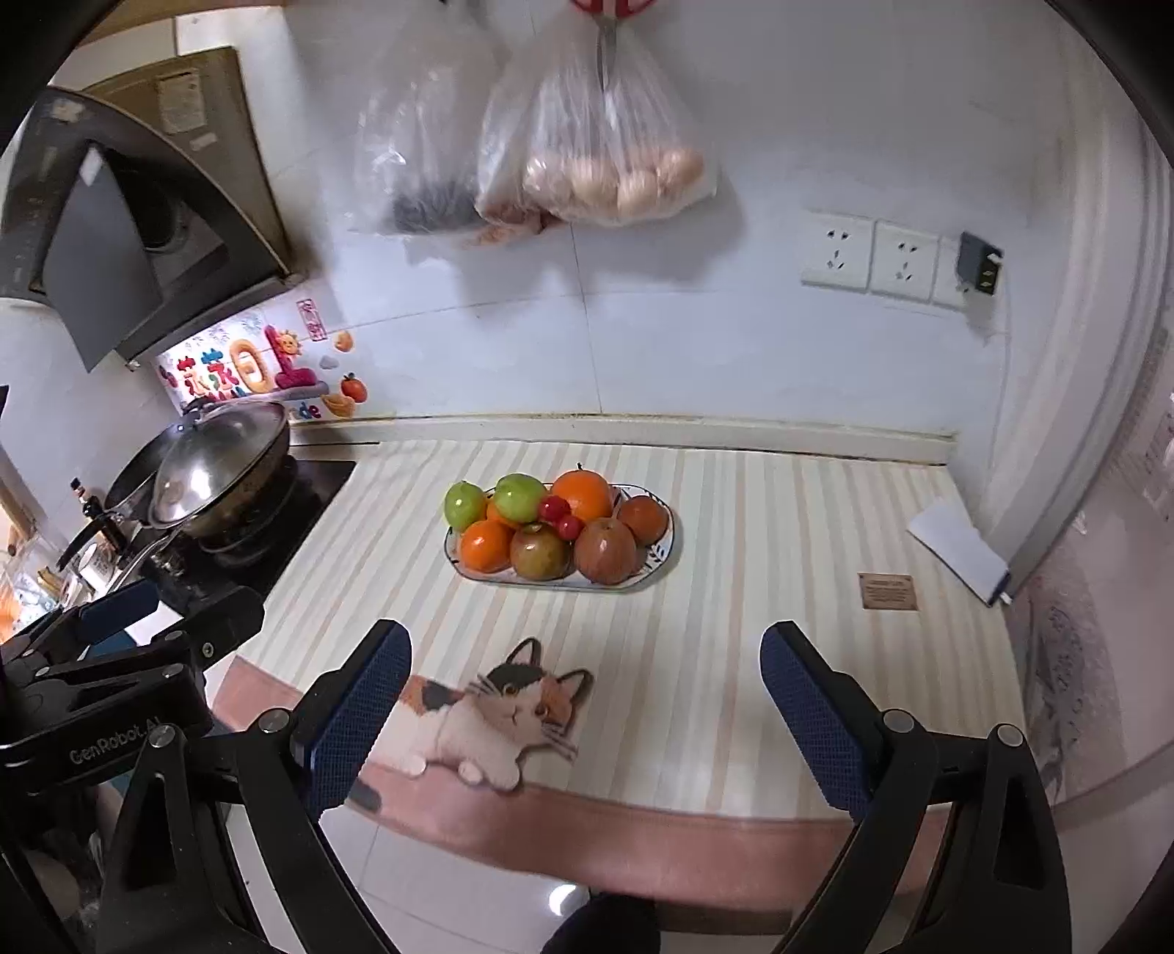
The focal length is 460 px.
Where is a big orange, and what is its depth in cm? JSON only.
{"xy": [588, 494], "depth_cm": 49.5}
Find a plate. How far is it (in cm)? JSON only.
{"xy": [658, 555], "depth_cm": 49.0}
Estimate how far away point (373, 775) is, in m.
0.36
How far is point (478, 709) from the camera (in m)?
0.41
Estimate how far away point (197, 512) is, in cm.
46.4
